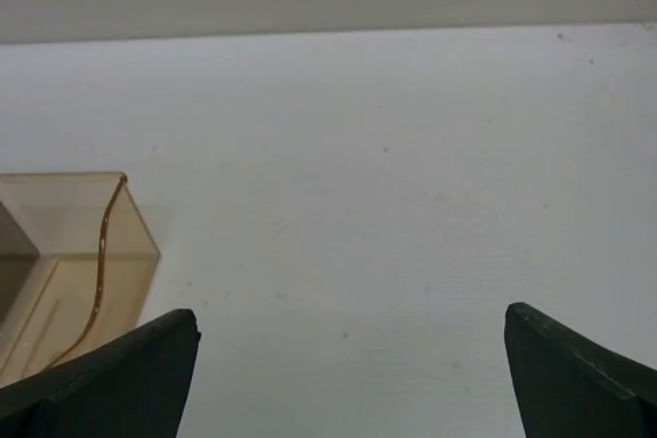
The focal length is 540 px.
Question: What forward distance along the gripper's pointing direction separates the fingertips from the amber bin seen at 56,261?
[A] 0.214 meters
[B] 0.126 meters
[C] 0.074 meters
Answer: [B] 0.126 meters

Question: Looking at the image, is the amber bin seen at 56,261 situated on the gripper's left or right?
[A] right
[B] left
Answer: [B] left

